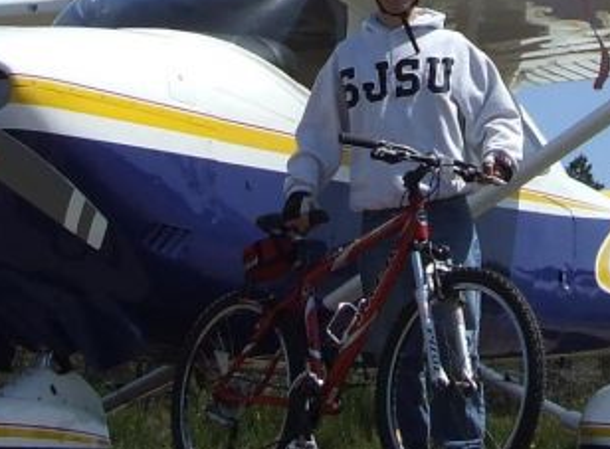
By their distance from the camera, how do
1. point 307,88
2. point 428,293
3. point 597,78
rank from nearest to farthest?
point 428,293 → point 307,88 → point 597,78

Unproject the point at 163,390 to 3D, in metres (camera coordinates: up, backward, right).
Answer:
(-0.80, -9.44, -0.68)

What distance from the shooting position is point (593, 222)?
10.5 meters

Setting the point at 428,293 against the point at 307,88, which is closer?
the point at 428,293

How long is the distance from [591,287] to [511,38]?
4.71ft

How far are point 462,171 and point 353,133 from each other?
0.57 m

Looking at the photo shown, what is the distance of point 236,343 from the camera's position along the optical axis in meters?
6.63

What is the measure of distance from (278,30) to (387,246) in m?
2.90

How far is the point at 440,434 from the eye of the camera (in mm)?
5811

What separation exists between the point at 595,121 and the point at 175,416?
3.28 meters

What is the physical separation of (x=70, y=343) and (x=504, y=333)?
2797mm

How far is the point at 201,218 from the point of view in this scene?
8.01 meters

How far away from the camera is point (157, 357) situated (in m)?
8.45

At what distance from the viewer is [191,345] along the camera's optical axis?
6.56m

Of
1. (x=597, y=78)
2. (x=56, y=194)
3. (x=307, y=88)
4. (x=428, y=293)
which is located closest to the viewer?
(x=428, y=293)

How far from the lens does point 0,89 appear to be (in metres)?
7.33

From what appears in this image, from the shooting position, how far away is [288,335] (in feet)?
20.5

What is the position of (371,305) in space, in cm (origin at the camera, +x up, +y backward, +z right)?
(-25, -605, 20)

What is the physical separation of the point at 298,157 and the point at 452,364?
104 centimetres

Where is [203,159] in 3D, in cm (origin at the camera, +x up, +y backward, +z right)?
(27, -799, -42)

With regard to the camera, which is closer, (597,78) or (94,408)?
(94,408)

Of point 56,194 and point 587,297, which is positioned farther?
point 587,297

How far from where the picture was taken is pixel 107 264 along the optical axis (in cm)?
784
